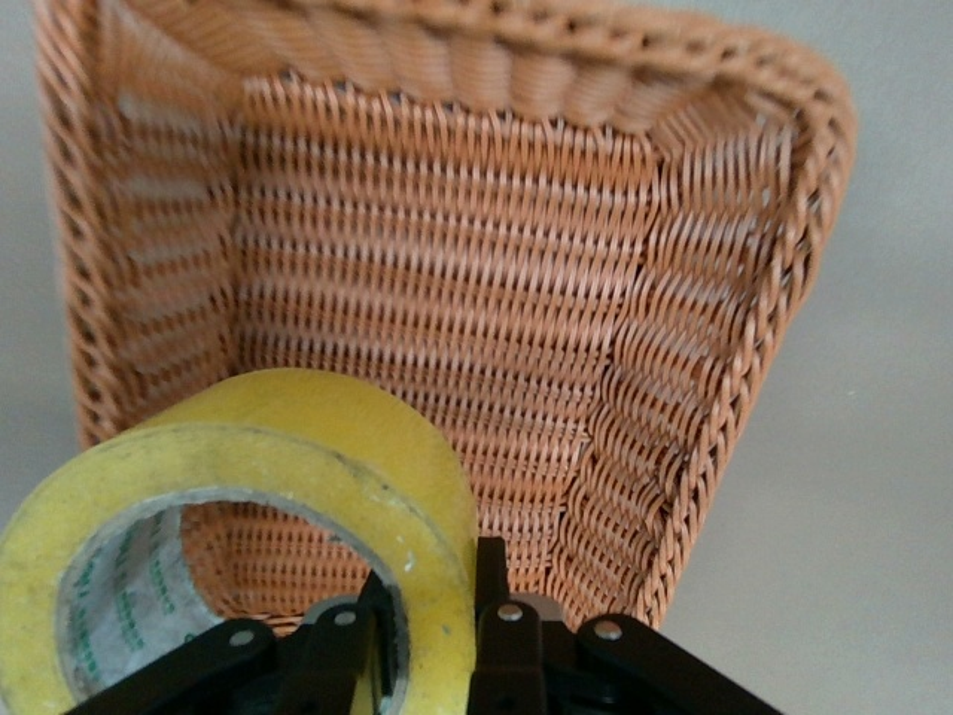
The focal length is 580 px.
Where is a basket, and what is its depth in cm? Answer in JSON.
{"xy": [544, 219], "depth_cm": 23.7}
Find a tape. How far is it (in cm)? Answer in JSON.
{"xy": [100, 596], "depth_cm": 13.4}
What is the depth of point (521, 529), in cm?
29.9
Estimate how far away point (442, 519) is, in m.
0.123
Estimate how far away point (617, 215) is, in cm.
23.7
